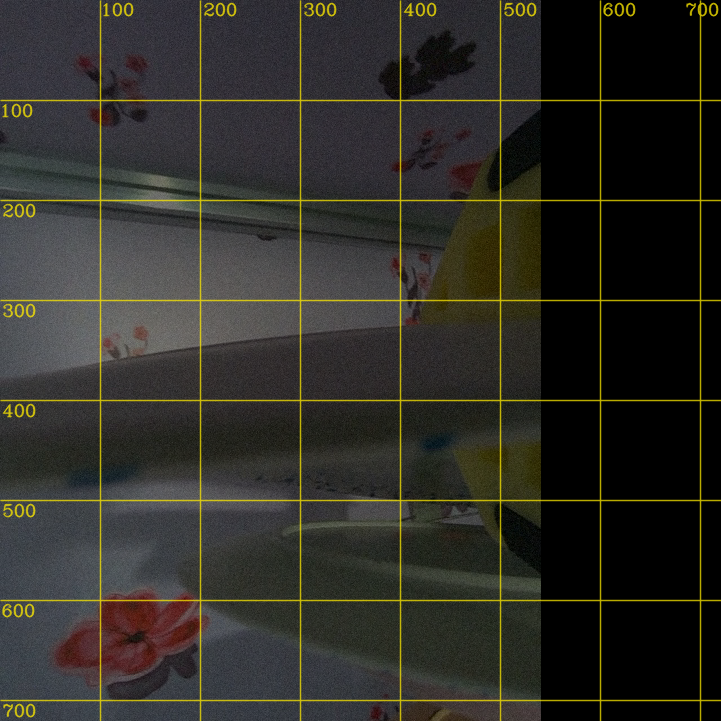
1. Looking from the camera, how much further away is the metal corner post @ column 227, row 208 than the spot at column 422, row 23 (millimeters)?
154 mm.
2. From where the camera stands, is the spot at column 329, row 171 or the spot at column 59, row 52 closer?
The spot at column 59, row 52.
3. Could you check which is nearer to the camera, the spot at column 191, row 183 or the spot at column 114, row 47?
The spot at column 114, row 47.
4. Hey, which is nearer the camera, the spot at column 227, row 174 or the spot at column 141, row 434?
The spot at column 141, row 434.
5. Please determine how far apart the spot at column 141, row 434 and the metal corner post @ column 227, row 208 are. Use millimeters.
361 mm.
